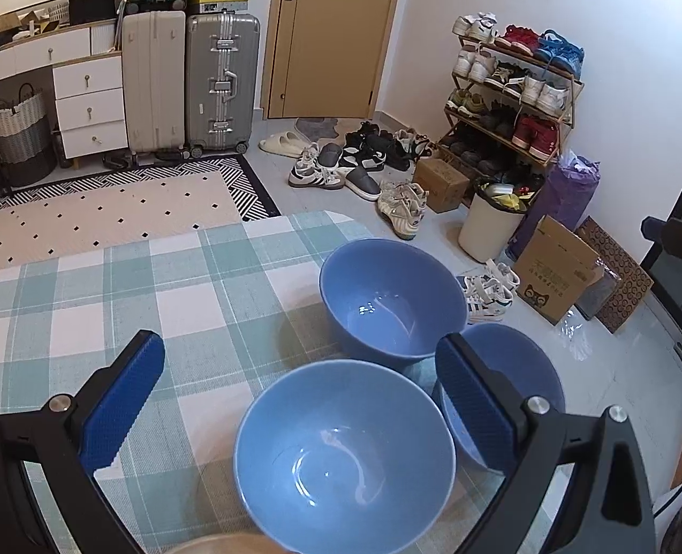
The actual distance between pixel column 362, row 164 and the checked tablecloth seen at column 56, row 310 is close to 1.56 m.
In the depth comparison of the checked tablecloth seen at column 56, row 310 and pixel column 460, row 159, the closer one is the checked tablecloth seen at column 56, row 310.
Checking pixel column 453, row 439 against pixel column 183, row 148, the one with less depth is pixel column 453, row 439.
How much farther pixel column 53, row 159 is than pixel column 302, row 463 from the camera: 0.87 m.
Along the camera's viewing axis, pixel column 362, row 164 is 1.65 m out.
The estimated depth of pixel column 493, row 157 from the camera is 1.53 m.
